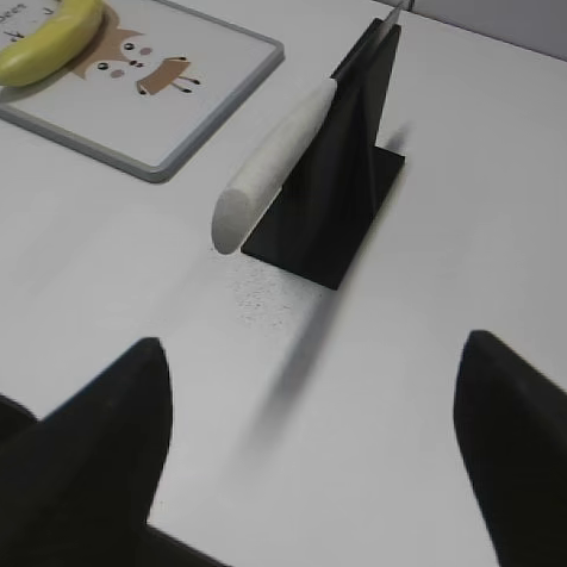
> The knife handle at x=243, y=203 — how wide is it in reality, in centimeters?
I'd put it at 2.0 cm.
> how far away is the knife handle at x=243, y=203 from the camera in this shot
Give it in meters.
Roughly 0.267 m from the viewpoint.
